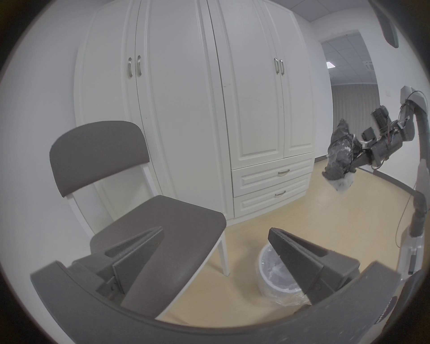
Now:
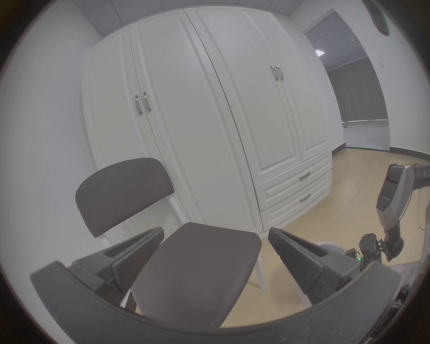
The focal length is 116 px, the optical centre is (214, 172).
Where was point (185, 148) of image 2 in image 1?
[168, 118]
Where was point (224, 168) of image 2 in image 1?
[204, 146]
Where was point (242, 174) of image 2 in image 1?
[221, 156]
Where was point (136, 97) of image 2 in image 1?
[130, 59]
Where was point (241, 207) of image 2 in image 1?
[215, 189]
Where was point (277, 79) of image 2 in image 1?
[277, 72]
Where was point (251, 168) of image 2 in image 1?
[231, 151]
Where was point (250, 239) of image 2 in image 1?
[215, 218]
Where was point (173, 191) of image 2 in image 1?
[148, 161]
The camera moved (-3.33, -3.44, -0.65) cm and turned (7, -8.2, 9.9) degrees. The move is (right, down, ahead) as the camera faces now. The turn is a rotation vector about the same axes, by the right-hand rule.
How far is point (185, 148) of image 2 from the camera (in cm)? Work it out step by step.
In image 1: (168, 118)
Lens distortion: too large to triangulate
Depth: about 54.1 cm
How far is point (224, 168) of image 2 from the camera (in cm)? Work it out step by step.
In image 1: (204, 146)
Lens distortion: small
Without the rotation = (204, 146) rotated by (-7, 8.2, -9.9) degrees = (218, 161)
Shift in y = 161 - 168 = -7 px, too small to triangulate
Depth: about 59.0 cm
